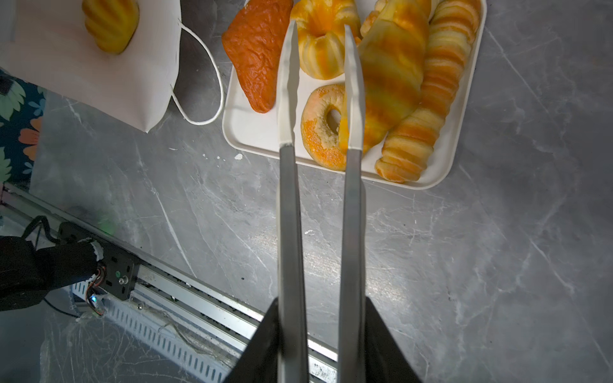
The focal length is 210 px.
Q1. Identify the one nearer the gripper fingertips: the wrinkled dark-orange wedge or the bagel.
A1. the bagel

Q2. How far must the end effector move forward until its tips are level with the twisted roll? No need to be exact. Write numbers in words.
A2. one hundred forty-four millimetres

Q3. what in-plane offset gets the end effector aligned with the tray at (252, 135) in the wrist cam view
No need to be exact. Write numbers in words.
A3. ninety-five millimetres left, then nine millimetres up

Q4. Tell me the along-axis distance from the gripper's tips to the ribbed loaf. No need to be exact. Write numbers in words.
A4. one hundred seventy-four millimetres

